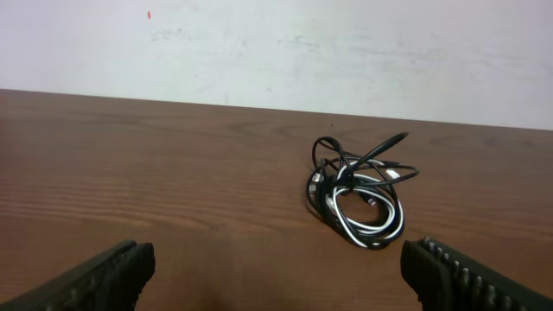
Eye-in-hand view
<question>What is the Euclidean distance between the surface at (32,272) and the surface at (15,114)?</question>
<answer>Best guess: 0.388 m.</answer>
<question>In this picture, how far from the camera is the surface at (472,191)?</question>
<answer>Roughly 0.418 m from the viewpoint.</answer>
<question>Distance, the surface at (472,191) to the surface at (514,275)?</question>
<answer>The distance is about 0.149 m.</answer>
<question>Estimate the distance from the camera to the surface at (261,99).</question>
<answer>Its depth is about 0.604 m.</answer>
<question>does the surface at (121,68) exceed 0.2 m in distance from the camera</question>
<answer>yes</answer>
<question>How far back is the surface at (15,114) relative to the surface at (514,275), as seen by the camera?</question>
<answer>The surface at (15,114) is farther by 0.198 m.</answer>
